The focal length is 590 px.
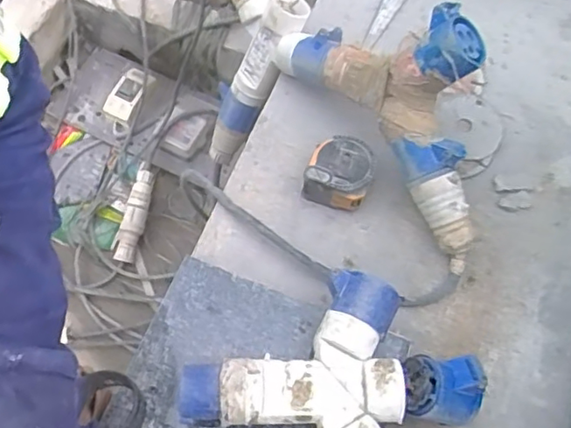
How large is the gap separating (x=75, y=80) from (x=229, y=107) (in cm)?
87.7

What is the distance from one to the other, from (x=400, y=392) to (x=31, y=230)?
0.291m

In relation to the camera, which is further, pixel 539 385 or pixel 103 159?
pixel 103 159

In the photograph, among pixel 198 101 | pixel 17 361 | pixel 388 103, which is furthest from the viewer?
pixel 198 101

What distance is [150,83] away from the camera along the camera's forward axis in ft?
4.550

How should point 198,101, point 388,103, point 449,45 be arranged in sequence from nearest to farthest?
point 449,45 → point 388,103 → point 198,101

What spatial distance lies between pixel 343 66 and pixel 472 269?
0.238 m

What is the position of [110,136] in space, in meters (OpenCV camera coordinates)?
(-0.420, -0.187, 1.411)

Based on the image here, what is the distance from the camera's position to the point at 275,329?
522 millimetres

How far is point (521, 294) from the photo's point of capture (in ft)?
1.875

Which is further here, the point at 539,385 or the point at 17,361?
the point at 539,385

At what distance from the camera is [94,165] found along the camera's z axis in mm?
1410

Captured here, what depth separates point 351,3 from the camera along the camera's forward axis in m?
0.743

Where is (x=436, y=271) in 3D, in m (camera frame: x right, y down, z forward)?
(0.147, 0.056, 0.578)

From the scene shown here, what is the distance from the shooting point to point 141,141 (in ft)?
4.563

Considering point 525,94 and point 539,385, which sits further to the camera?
point 525,94

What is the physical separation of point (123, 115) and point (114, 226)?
265 mm

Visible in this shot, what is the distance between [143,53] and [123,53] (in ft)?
0.223

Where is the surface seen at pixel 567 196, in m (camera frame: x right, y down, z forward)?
(0.293, -0.018, 0.618)

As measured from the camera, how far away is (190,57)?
1407mm

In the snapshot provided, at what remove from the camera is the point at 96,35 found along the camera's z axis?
1479mm

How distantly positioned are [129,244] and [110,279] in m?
0.087

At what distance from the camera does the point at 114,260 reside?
1311mm
